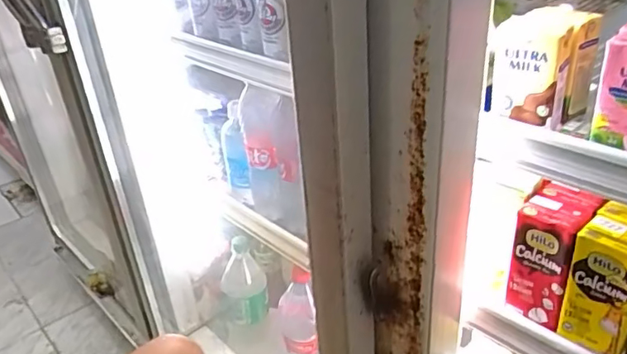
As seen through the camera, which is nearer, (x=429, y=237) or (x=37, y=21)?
(x=429, y=237)

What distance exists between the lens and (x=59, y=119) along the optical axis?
142.5 cm

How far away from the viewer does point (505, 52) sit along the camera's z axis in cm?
42.3

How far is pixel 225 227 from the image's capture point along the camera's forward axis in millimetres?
1012

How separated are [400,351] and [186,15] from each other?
539 millimetres

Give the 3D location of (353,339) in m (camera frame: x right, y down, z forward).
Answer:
(0.038, 0.152, 0.501)

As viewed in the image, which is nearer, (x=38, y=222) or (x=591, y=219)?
(x=591, y=219)

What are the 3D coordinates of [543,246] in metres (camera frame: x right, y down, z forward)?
(0.192, 0.058, 0.450)

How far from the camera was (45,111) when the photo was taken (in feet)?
4.704

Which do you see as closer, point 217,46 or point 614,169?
point 614,169

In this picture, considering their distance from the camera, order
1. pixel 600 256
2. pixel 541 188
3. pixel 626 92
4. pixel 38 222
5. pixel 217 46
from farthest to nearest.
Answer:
pixel 38 222, pixel 217 46, pixel 541 188, pixel 600 256, pixel 626 92

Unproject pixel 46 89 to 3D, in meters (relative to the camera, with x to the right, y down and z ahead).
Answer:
(-0.690, -0.225, 1.390)

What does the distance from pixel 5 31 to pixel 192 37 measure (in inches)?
32.35

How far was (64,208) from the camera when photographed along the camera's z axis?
58.37 inches

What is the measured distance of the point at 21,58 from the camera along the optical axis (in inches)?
53.42

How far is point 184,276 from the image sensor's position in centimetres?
104.6

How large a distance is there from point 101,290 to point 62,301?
0.358m

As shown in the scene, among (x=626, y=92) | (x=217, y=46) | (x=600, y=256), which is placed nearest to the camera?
(x=626, y=92)

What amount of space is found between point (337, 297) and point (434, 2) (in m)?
0.267

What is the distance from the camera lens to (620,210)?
44.1 centimetres

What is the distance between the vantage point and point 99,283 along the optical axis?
117.5 cm

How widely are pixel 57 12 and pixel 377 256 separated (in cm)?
55.9

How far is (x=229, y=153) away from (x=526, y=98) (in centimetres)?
50.3
